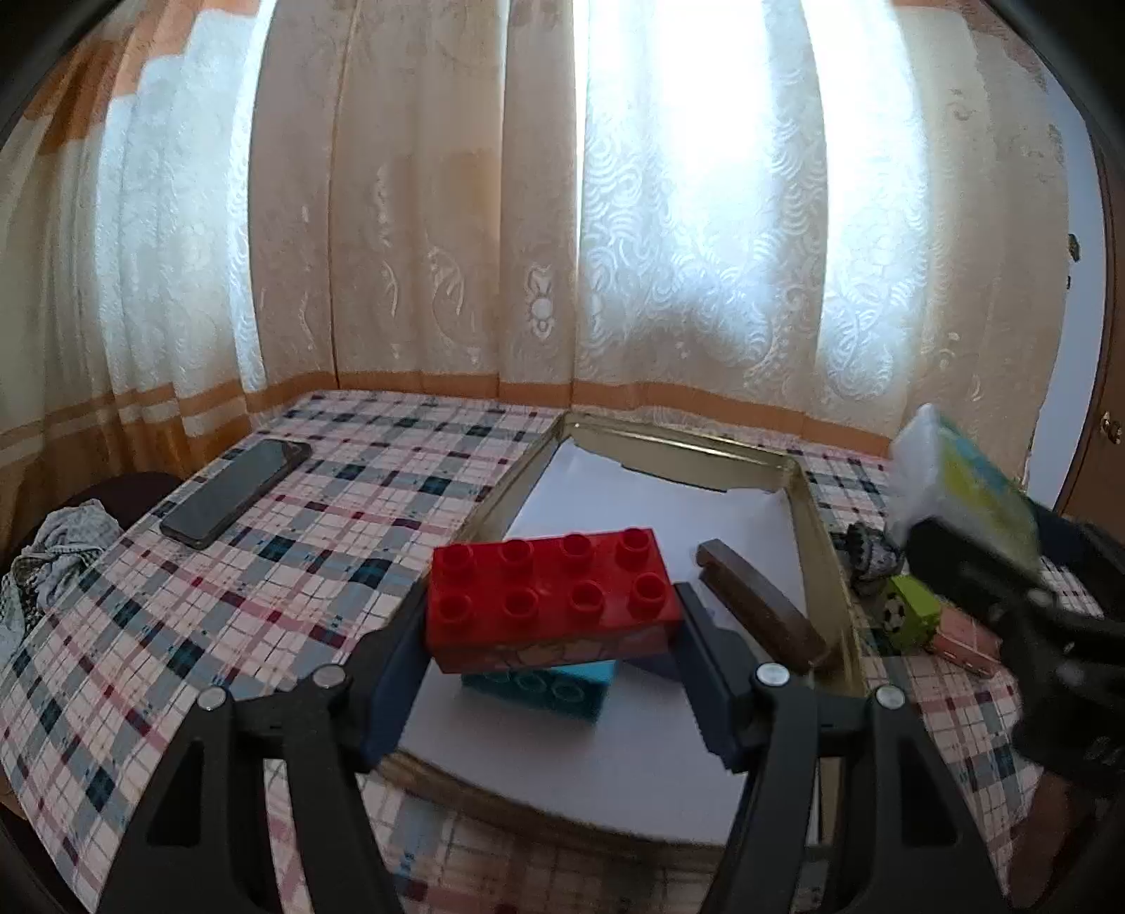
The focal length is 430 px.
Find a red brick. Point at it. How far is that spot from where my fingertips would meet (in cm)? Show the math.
Where the fingertips would meet: pixel (549, 593), depth ≈ 13.1 cm
Red brick: pixel (553, 598), depth ≈ 10.0 cm
Forward = object depth - fingertip depth = 10.0 - 13.1 = -3.1 cm
Right of the fingertips ≈ 0.1 cm
Down from the fingertips ≈ -0.7 cm
Distance = sqrt(forward^2 + right^2 + down^2) = sqrt((-3.1)^2 + 0.1^2 + (-0.7)^2) = 3.2 cm
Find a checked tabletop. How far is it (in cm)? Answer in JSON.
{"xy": [338, 521], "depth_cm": 28.6}
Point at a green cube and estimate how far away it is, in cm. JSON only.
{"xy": [909, 610], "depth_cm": 18.6}
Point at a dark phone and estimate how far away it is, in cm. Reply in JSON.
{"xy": [236, 501], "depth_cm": 28.4}
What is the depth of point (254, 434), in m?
0.407
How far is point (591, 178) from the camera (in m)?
0.332
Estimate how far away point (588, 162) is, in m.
0.323
